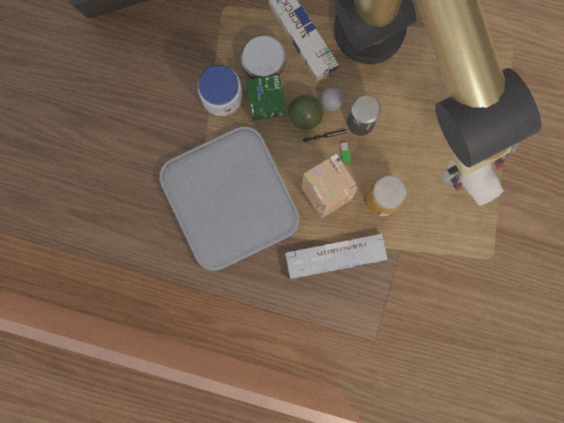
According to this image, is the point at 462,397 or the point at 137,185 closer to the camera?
the point at 137,185

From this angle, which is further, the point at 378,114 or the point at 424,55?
the point at 424,55

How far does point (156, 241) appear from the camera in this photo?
1895 millimetres

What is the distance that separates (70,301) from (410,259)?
35.39 inches

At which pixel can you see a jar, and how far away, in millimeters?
[386, 196], 1774 millimeters

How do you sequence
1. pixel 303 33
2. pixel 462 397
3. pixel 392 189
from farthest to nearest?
pixel 462 397, pixel 303 33, pixel 392 189

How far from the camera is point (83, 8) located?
1.789 m

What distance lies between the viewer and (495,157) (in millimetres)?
1499

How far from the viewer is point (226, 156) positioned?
190.8 centimetres

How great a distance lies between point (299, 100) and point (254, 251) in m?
0.292

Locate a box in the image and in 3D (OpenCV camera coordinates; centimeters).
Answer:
[329,186], at (8.0, -4.3, 170.8)

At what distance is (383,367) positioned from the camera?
2.614 m

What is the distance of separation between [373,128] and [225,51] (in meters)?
0.321

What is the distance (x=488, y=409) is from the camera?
102.47 inches

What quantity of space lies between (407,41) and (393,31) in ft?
0.447

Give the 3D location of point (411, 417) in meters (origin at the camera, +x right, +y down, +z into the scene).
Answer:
(0.336, 0.532, 2.601)

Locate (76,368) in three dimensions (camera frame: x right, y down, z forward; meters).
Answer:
(-0.535, 0.409, 2.614)

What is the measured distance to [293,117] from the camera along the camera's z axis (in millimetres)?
1865

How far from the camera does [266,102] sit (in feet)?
6.076
